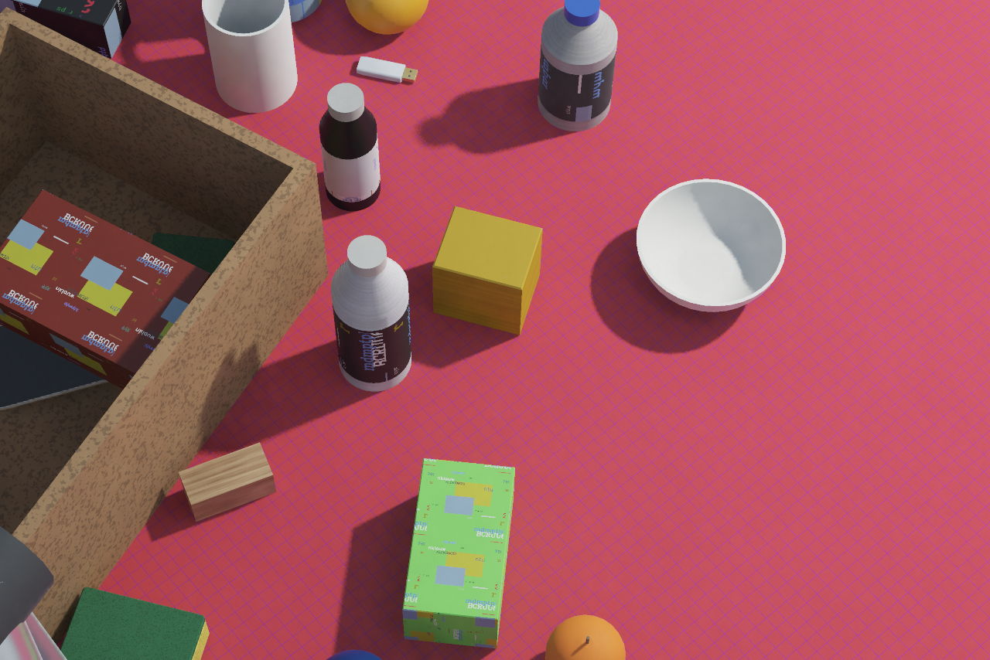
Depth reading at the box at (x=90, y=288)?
About 5.2 ft
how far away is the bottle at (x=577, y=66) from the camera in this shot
About 5.6 ft
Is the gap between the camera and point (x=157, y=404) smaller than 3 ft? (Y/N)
N
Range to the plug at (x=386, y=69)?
About 6.0 ft
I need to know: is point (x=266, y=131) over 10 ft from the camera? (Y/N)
N
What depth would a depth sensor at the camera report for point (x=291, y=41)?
About 5.8 ft
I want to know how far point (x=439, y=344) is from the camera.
About 5.5 ft
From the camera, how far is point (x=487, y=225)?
About 5.4 ft
